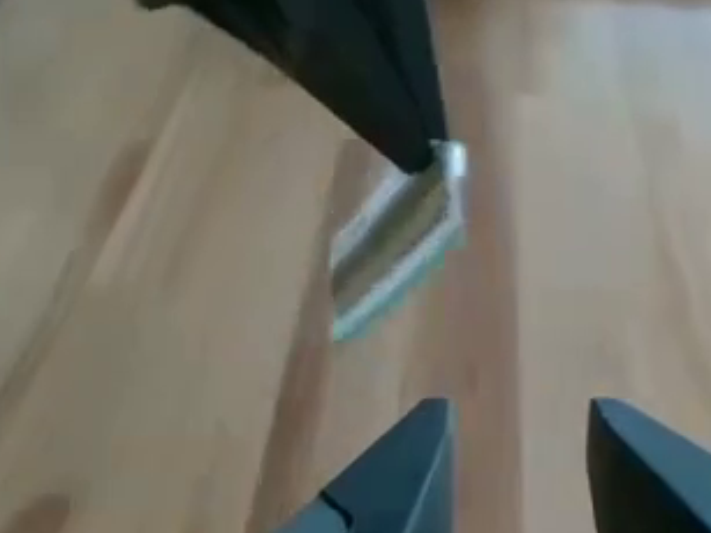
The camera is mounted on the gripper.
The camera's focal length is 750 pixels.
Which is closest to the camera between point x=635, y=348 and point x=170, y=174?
Point x=635, y=348.
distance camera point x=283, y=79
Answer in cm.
Roughly 42.6 cm.
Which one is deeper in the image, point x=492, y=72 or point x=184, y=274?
Point x=492, y=72.
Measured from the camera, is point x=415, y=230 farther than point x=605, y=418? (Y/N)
Y.
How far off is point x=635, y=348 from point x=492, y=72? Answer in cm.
Roughly 20.5 cm.
